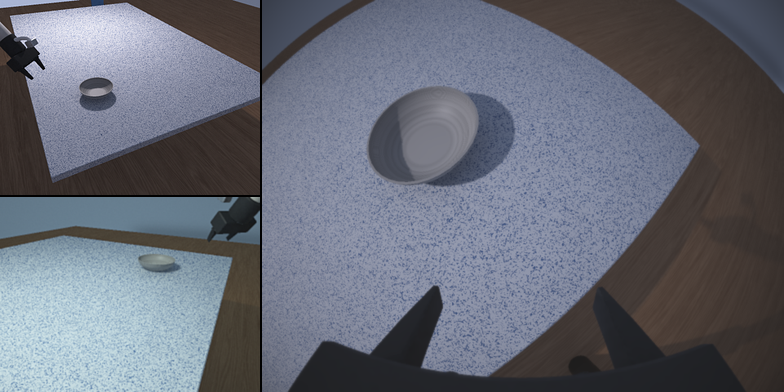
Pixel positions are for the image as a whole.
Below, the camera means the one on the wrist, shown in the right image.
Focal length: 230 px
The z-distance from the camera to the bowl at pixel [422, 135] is 12 inches.
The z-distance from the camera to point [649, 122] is 13 inches.
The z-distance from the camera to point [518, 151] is 12 inches.
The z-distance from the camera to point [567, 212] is 11 inches.
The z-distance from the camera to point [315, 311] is 8 inches.
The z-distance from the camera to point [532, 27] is 17 inches.
